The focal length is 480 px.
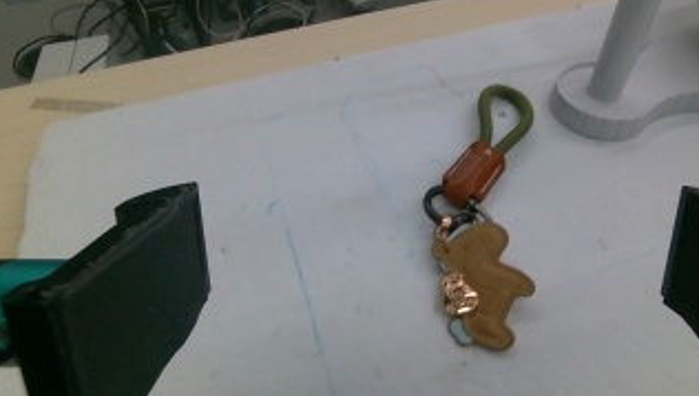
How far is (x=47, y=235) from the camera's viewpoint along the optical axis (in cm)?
26.3

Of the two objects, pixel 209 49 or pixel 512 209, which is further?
pixel 209 49

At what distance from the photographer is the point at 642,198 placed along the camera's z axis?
24.3cm

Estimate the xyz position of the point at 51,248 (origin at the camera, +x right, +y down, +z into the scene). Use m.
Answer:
(-0.151, 0.026, 0.257)

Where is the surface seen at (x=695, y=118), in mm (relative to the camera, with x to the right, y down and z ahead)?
(213, -49, 276)

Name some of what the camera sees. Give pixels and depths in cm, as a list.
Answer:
- leather bear keychain [478,244]: 22.0 cm

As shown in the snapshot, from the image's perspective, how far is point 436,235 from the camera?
0.23m

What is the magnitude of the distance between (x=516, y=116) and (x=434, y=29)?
0.440 feet

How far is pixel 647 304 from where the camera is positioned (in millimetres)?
207

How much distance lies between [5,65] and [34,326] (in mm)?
1843

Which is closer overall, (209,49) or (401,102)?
(401,102)

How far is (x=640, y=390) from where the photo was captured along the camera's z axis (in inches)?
7.35

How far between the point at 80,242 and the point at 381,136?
0.560 ft

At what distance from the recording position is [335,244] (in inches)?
9.60

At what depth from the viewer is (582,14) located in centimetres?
35.5

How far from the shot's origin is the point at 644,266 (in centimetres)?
21.9

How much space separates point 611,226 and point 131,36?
1622 millimetres

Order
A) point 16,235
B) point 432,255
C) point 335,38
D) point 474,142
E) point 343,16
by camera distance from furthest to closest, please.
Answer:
point 343,16 > point 335,38 > point 16,235 > point 474,142 > point 432,255
